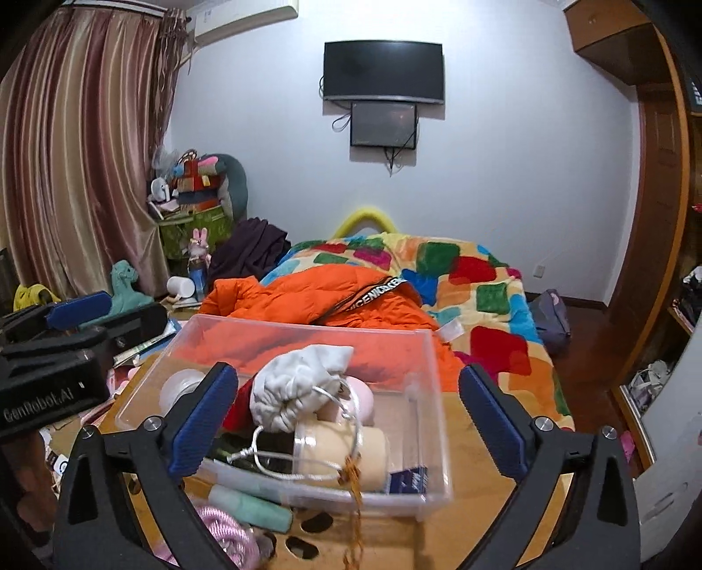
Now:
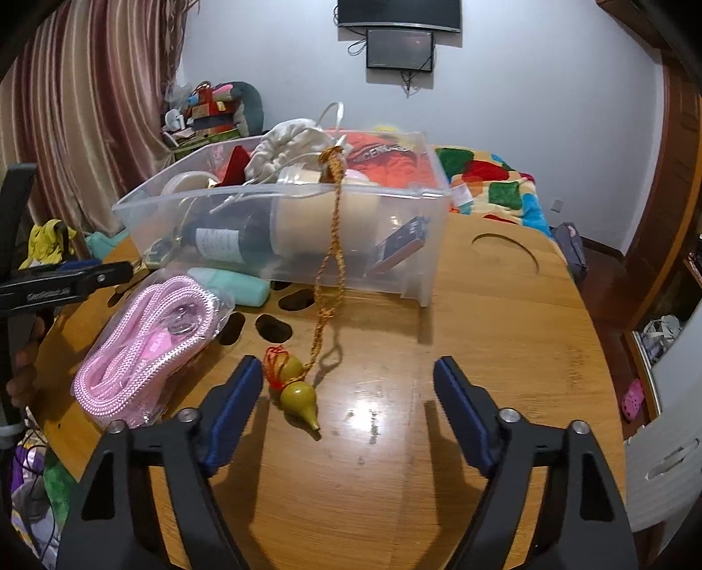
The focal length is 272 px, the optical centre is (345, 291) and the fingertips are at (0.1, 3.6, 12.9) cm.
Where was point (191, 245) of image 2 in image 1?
[209, 467]
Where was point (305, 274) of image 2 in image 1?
[320, 504]
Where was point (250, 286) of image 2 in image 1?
[277, 518]
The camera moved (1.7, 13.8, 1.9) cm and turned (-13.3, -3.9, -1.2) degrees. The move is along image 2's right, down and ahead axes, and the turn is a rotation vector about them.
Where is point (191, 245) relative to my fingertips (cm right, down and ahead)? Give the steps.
Same point in image 1: (209, 467)
Lens distortion: too large to triangulate
Depth by eye ≈ 17.7 cm
Right of the camera ≈ -11.5 cm
Down from the camera ≈ -3.4 cm
Offset = (right, down, depth) - fingertips = (-11.5, -3.4, 17.7) - (0.1, 3.6, 12.9) = (-11.6, -7.0, 4.8) cm
Would closing now pinch that exact spot? no
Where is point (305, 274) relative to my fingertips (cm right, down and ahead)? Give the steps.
Same point in image 1: (320, 504)
Lens distortion: too large to triangulate
Depth by eye ≈ 17.7 cm
Right of the camera = (x - centre x) · depth / focal length = (305 - 345) · 17.7 / 272 = -2.6 cm
Down from the camera = (y - centre y) · depth / focal length = (274 - 291) · 17.7 / 272 = -1.1 cm
Offset = (right, down, depth) - fingertips = (-2.6, -1.1, 17.7) - (0.1, 3.6, 12.9) = (-2.7, -4.7, 4.8) cm
Would closing now pinch that exact spot? no
